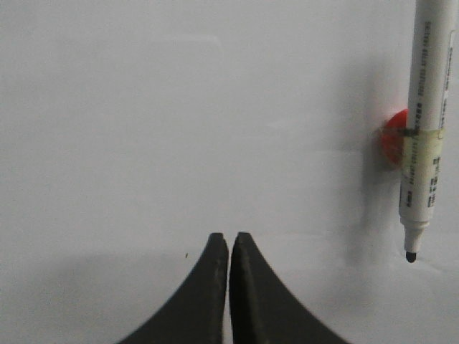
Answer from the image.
Query: During a left-to-right gripper sweep in the camera's view, is the red magnet reached after or before the gripper's present spot?
Result: after
Query: To get the red magnet centred in the shot as soon as possible, should the camera turn left or right?
Result: right
